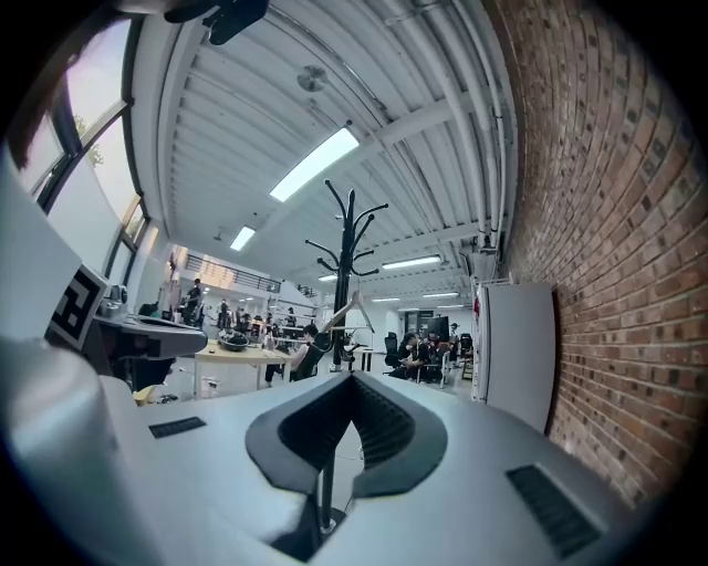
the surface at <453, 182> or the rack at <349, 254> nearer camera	rack at <349, 254>
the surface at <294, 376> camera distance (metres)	1.92
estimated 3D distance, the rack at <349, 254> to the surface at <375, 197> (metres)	1.93
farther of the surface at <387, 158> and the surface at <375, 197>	surface at <375, 197>
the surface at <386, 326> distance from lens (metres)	4.44
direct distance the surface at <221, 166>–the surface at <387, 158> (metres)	2.08
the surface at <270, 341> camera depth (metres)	1.90
